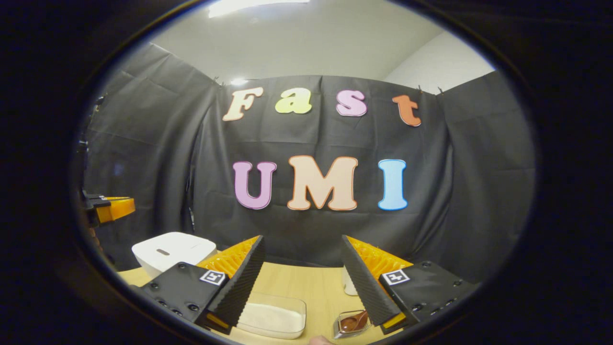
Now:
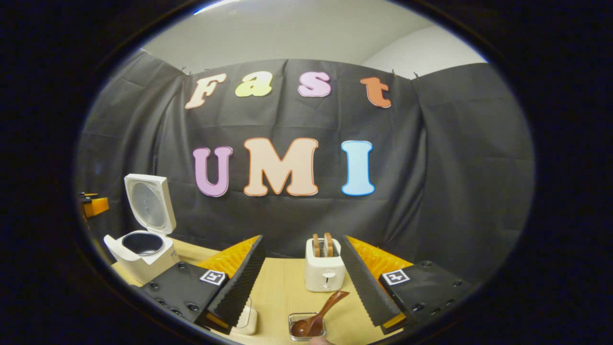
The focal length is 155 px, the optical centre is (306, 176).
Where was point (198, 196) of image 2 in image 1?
[237, 207]
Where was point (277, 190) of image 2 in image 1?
[319, 205]
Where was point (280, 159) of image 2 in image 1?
[323, 176]
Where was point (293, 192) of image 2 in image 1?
[334, 207]
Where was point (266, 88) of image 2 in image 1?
[306, 105]
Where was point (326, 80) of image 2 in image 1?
[362, 99]
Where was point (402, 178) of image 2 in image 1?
[430, 194]
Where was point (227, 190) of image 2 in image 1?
[269, 204]
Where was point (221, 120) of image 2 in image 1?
[262, 136]
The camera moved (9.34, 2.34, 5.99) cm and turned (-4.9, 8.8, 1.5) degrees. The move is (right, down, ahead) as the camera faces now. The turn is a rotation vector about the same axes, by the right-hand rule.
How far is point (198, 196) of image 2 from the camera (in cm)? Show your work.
Match in image 1: (237, 207)
Lens distortion: too large to triangulate
Estimated depth ≈ 71.4 cm
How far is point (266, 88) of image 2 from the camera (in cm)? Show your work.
Match in image 1: (306, 105)
Lens distortion: too large to triangulate
Estimated depth ≈ 78.7 cm
